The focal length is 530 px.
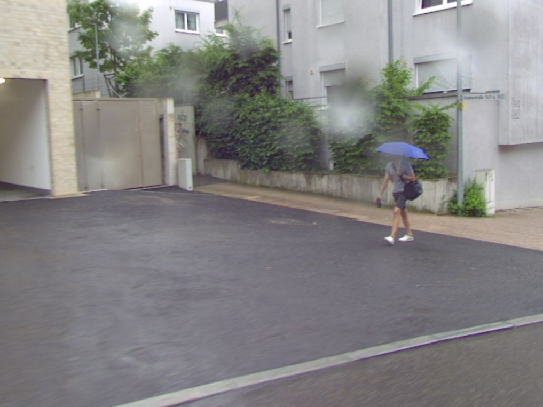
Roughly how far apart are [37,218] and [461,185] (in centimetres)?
989

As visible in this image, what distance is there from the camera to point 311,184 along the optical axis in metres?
16.1

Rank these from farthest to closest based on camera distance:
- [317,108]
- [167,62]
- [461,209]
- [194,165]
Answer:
[167,62] > [194,165] > [317,108] > [461,209]

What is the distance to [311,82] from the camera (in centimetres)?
1866

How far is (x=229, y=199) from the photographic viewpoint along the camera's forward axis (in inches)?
560

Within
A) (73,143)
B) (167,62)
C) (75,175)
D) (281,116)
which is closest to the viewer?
(73,143)

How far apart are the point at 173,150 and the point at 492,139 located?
948 cm

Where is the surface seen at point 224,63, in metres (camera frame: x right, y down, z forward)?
(-1.77, -5.07, 19.63)

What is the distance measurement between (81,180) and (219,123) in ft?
17.9

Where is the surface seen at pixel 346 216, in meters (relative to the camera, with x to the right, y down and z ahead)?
(1.75, 0.28, 12.60)

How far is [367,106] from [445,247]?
269 inches

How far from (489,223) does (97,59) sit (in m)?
23.1

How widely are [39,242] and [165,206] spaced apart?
384 centimetres

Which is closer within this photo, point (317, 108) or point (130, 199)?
point (130, 199)

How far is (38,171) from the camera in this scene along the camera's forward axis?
12.5 m

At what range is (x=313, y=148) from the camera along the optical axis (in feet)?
53.6

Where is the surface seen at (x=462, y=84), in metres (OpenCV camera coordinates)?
(5.71, -3.45, 16.14)

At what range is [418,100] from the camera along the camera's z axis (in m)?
14.5

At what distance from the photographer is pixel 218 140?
19.0 m

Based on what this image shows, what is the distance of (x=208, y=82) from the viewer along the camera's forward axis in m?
19.3

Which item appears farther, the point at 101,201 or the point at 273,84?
the point at 273,84

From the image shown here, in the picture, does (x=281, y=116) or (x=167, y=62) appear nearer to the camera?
(x=281, y=116)

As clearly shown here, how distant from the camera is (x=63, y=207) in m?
10.4
